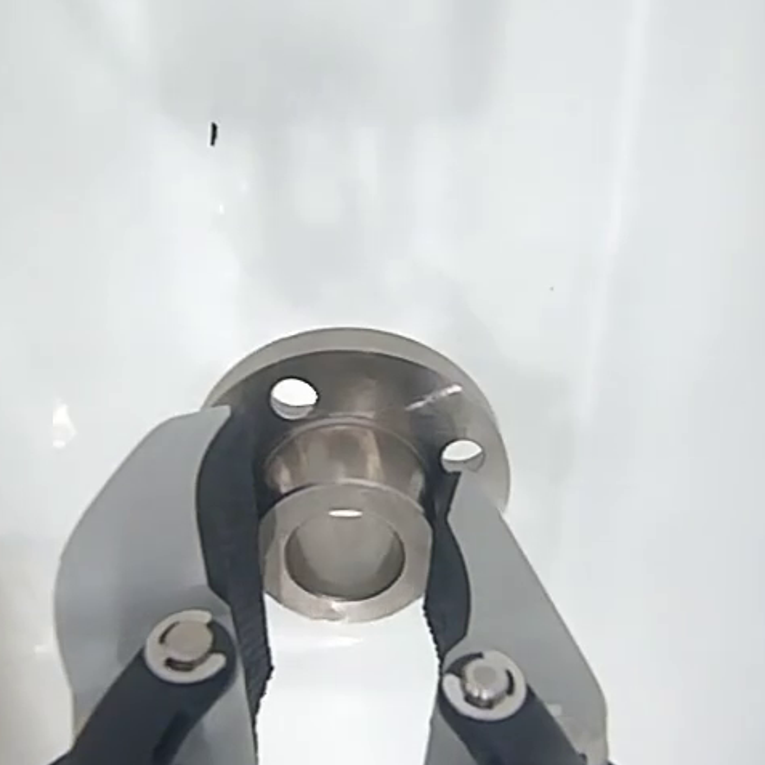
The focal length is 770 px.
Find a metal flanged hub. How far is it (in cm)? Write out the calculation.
Location: (356, 429)
Endpoints: (326, 330), (410, 602)
Size in the image = sqrt((410 - 326)**2 + (602 - 330)**2) = 285 px
Real size ~ 4.9 cm
Depth = focal length * real size / size in the image = 770 * 4.9 / 285 = 13.2 cm
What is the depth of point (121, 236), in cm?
17.1
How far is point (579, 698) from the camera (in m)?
0.09
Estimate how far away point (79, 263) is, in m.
0.17
